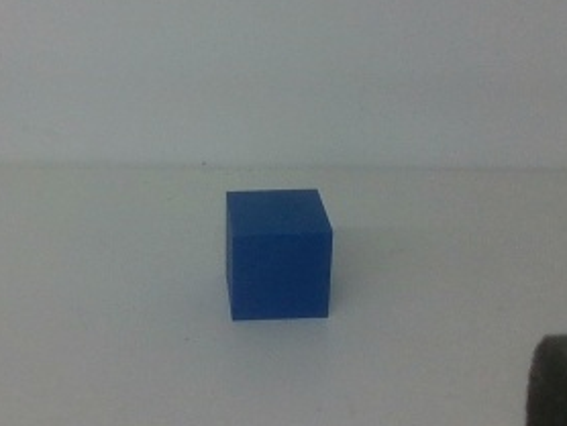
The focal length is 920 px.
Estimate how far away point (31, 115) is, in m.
0.625
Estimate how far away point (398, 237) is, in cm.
54.5
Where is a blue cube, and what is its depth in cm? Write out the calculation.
Location: (278, 223)
Endpoints: (279, 190), (279, 318)
Apparent size = 318 − 190 = 128 px
True size ≈ 6.6 cm
Depth = focal length × true size ÷ apparent size = 920 × 6.6 ÷ 128 = 47.4 cm
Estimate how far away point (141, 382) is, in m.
0.425
